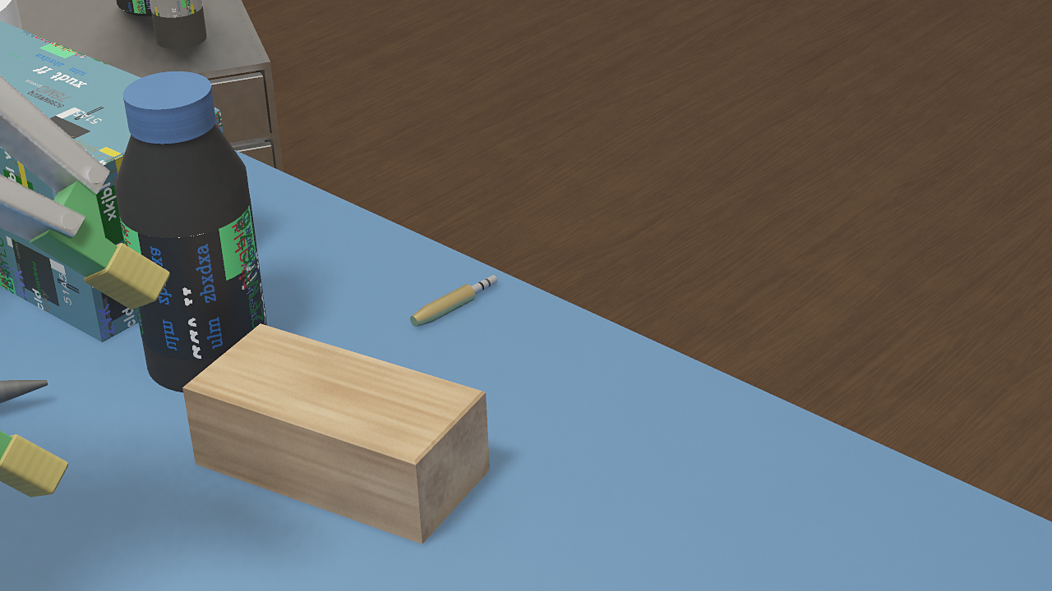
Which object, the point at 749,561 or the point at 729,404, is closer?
the point at 749,561

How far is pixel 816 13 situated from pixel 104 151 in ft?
8.87

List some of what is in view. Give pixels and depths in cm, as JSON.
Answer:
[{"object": "block", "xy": [339, 431], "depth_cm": 56.2}, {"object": "plug", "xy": [449, 302], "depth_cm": 67.8}]

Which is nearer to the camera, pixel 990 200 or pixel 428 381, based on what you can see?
pixel 428 381

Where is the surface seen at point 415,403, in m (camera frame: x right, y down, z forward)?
(-0.036, 0.035, 0.573)

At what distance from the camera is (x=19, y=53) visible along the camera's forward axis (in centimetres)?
72.6

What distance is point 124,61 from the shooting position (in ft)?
6.68

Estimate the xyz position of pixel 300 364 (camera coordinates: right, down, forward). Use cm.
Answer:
(-7.7, 2.4, 59.4)

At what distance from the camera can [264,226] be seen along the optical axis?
0.74 metres

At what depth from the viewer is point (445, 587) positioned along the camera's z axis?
1.799ft

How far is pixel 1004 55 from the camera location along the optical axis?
3.04 m

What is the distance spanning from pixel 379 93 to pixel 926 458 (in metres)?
1.27

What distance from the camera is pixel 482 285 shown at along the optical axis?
27.14 inches

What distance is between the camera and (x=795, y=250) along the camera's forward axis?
98.96 inches

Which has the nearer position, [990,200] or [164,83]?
[164,83]

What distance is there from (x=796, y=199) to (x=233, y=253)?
2.09 meters

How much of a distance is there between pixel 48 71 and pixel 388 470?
262 mm

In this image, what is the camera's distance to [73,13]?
7.085 ft
